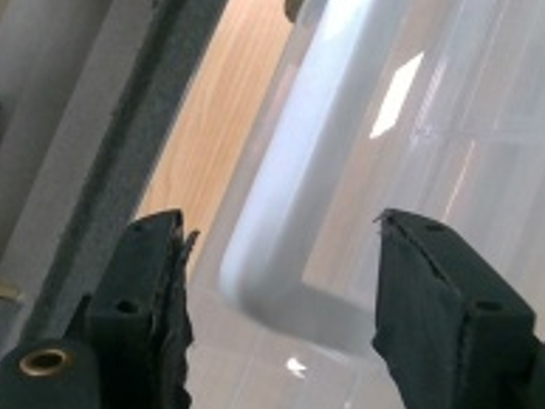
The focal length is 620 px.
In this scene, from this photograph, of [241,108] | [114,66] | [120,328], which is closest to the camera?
[120,328]

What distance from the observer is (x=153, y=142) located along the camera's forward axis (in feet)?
4.59

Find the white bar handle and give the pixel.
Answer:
[286,227]

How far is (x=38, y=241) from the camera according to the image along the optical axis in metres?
1.51

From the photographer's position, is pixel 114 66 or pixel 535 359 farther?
pixel 114 66

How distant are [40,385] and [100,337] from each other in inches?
0.42

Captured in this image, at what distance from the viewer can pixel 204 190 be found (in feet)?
1.55

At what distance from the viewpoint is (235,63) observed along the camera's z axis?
0.50 meters

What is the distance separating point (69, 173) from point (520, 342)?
5.068 ft

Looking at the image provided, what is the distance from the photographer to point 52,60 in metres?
1.71

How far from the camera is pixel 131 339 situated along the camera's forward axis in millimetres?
73

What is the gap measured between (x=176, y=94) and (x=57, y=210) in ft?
1.40

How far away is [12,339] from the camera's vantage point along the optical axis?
1.44m

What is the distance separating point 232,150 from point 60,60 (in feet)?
4.54

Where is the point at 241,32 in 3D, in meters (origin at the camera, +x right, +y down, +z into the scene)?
(-0.027, -0.141, 0.506)

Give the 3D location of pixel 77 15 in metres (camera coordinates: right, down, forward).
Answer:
(-0.554, -0.536, 1.710)

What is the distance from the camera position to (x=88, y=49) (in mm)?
1629
